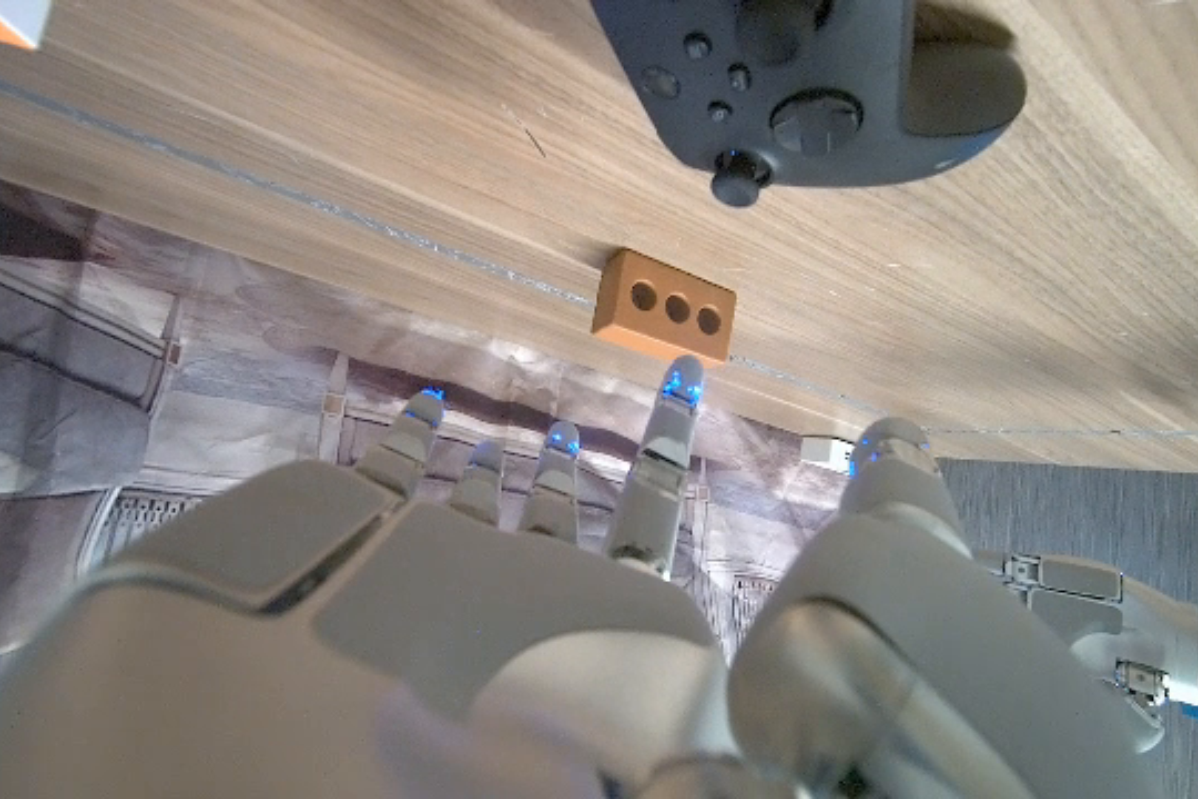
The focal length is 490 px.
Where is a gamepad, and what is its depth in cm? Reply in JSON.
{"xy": [810, 81], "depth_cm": 12.4}
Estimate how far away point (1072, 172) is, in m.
0.197
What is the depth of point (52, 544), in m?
0.499
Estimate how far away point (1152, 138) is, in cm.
17.5
